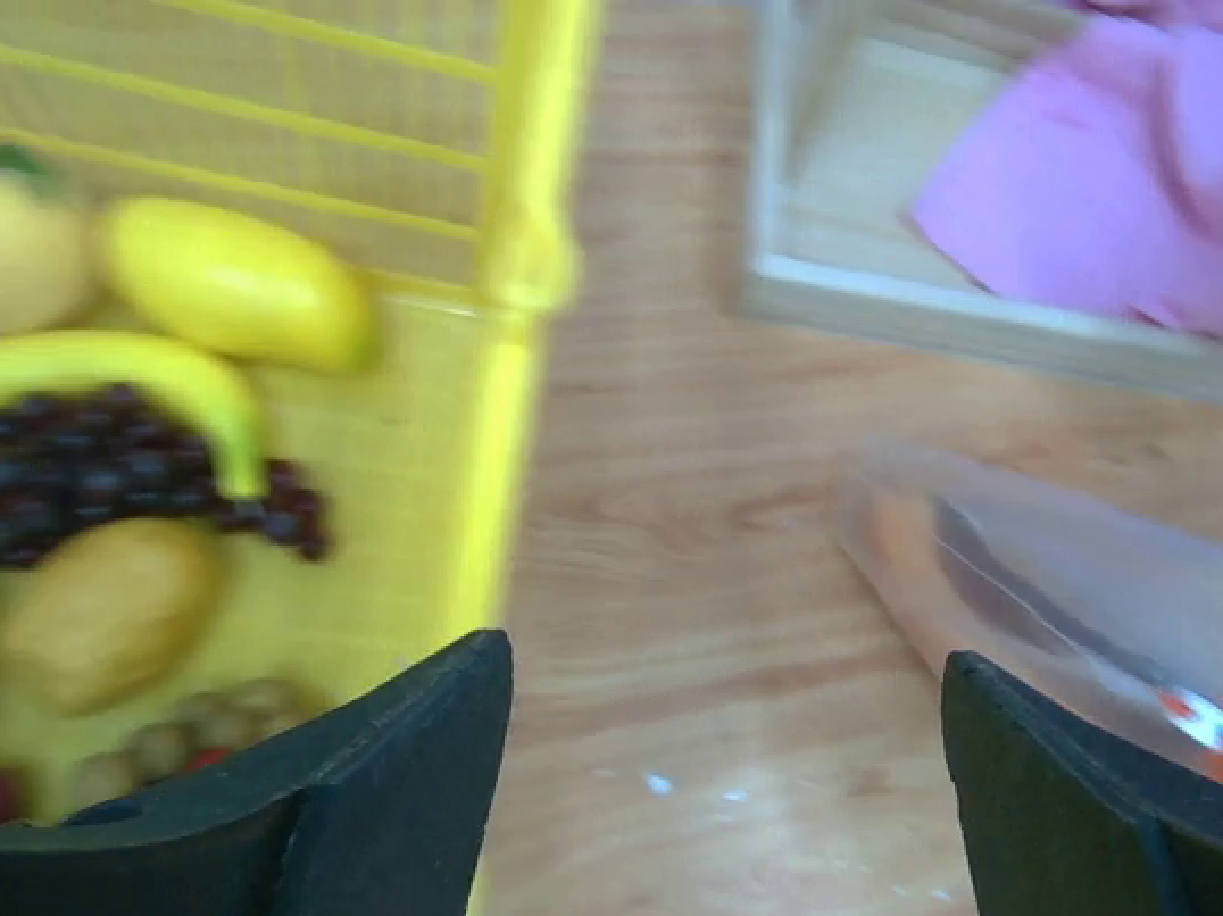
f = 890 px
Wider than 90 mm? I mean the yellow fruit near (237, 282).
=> No
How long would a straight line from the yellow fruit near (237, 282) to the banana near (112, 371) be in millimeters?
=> 68 mm
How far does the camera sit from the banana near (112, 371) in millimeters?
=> 397 mm
